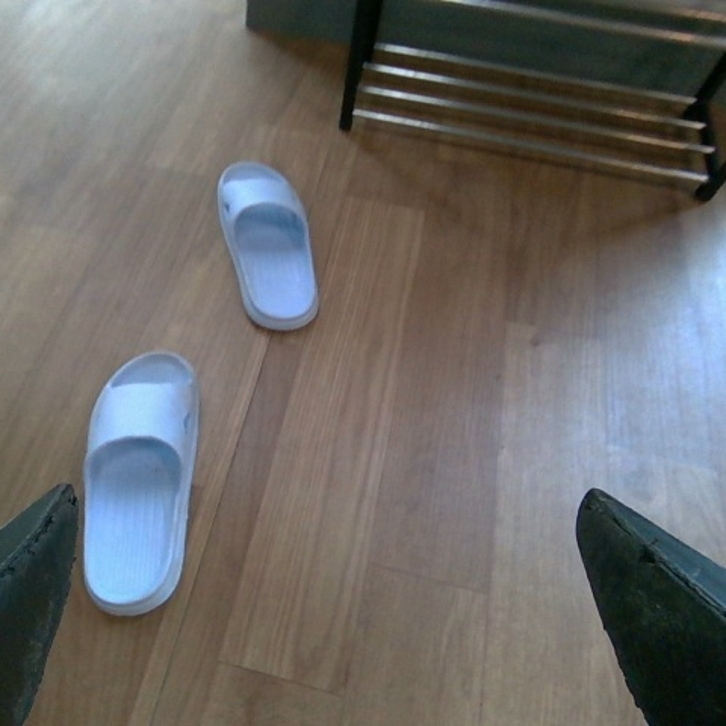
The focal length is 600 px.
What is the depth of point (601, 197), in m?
0.808
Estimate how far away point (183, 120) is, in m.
0.865
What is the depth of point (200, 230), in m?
0.747
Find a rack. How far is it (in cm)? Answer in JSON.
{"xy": [619, 127], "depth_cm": 87.4}
